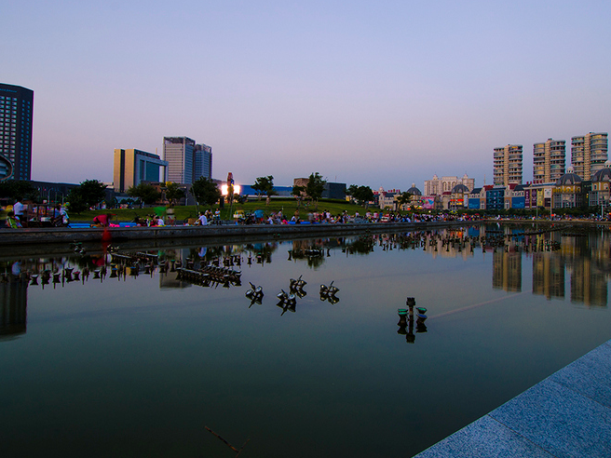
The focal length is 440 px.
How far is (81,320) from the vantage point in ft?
36.8

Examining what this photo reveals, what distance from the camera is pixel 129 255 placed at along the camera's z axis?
2524cm

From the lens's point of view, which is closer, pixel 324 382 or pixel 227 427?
pixel 227 427

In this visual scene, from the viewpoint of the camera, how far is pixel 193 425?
18.8 feet

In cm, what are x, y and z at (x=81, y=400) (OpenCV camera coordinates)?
(-330, 254, 650)

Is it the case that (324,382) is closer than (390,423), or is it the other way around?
(390,423)

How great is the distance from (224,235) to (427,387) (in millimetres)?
37350

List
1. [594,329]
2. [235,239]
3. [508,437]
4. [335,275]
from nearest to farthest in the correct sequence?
1. [508,437]
2. [594,329]
3. [335,275]
4. [235,239]

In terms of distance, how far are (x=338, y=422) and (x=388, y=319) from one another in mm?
6345

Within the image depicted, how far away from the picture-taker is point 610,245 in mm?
39953

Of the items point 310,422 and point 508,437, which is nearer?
point 508,437

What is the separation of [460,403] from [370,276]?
1424 centimetres

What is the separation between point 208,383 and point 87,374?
2.16m

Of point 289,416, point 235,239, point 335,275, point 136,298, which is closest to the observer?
point 289,416

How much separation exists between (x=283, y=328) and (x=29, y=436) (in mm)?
6190

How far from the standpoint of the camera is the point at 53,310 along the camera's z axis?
12.2 metres

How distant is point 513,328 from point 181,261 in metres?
17.6

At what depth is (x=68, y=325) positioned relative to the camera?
10789mm

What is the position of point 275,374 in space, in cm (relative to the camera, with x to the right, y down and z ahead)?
(-52, 257, 766)

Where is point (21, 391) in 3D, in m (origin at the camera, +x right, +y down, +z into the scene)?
(-4.34, 2.50, 6.79)

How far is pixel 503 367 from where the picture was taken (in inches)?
321

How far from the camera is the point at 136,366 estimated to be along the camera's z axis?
26.3 ft

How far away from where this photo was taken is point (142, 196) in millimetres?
79615
